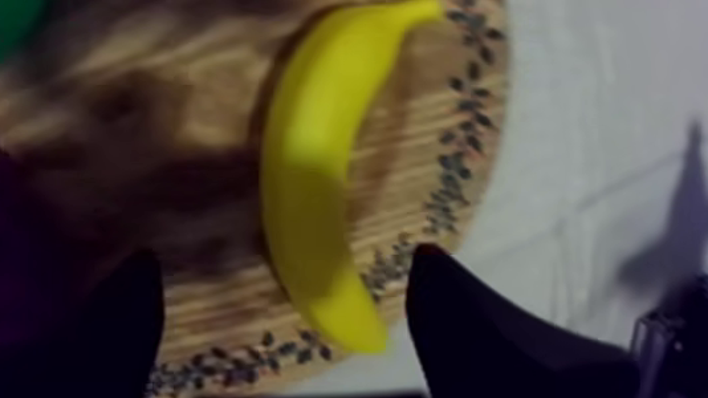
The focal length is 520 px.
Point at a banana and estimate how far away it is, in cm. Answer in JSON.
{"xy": [340, 66], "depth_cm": 18.1}
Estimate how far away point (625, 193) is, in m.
0.283
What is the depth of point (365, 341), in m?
0.206
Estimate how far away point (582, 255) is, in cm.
28.3
